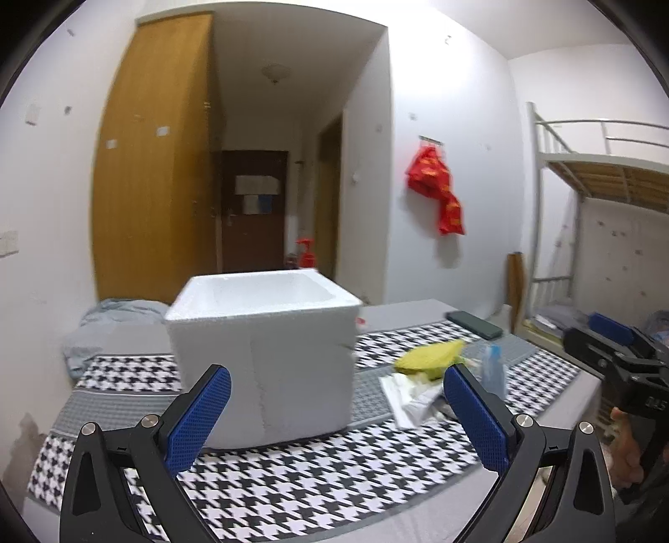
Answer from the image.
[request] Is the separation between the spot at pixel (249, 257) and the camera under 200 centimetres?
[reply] No
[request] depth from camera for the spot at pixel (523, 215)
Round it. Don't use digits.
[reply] One hundred ninety-six centimetres
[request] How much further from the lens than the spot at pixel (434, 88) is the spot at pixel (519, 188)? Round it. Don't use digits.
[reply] Fifty-three centimetres
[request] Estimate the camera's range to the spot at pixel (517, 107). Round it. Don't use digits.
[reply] One hundred sixty-three centimetres
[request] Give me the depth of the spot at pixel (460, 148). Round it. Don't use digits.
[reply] One hundred fifty-three centimetres
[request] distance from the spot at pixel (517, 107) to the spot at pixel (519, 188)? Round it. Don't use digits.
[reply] Ninety-five centimetres
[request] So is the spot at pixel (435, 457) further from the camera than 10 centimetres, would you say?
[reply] Yes
